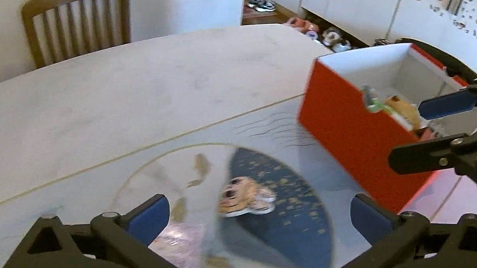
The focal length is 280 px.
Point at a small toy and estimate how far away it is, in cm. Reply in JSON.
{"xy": [245, 195], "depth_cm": 28.3}
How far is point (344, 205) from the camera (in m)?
0.324
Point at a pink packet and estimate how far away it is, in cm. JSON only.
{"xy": [177, 238], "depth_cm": 22.4}
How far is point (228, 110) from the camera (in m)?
0.423
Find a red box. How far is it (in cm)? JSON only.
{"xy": [354, 138], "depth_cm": 33.7}
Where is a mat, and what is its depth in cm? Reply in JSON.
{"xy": [281, 218], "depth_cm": 30.1}
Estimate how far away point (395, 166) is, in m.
0.169
